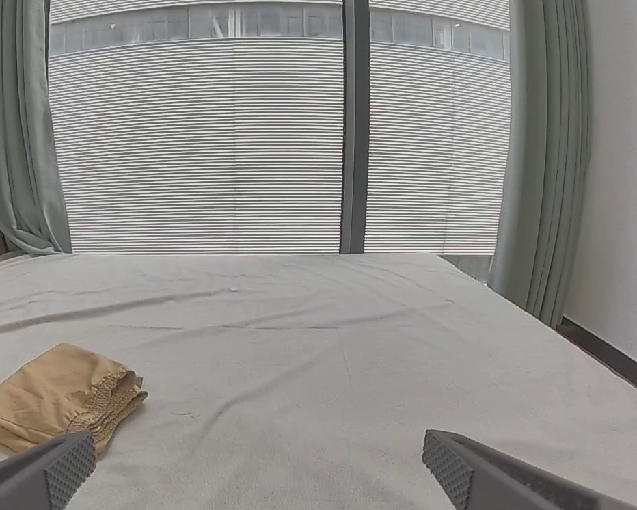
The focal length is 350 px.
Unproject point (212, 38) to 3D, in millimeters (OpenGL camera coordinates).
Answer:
(-428, 935, -1330)

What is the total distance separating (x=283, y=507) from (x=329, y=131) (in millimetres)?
1437

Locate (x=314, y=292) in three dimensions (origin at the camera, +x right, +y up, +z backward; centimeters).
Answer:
(-1.0, -11.1, -104.8)

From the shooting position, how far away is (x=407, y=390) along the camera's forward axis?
608 mm

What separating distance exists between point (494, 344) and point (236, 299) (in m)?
0.670

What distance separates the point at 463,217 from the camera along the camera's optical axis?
1.617 metres

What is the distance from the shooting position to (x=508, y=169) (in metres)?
1.488

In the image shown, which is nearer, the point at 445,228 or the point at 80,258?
the point at 80,258

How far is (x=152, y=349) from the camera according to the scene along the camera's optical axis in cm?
67.3

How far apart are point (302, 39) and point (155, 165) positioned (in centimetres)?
84.6

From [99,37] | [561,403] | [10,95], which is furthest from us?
[99,37]

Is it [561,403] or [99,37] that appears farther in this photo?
[99,37]

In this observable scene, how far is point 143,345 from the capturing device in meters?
0.680

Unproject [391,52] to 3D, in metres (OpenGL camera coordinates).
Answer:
(0.337, 0.860, -1.406)

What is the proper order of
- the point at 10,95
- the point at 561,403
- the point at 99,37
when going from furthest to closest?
the point at 99,37 > the point at 10,95 > the point at 561,403

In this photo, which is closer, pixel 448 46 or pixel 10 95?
pixel 10 95

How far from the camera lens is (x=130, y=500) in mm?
334

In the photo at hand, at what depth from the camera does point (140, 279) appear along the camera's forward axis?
42.37 inches

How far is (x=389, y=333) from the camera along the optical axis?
81.7cm

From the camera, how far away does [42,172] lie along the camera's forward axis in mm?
1193

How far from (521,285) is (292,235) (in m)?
1.080

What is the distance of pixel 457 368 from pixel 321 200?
1054 millimetres

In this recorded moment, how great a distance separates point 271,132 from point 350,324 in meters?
0.968
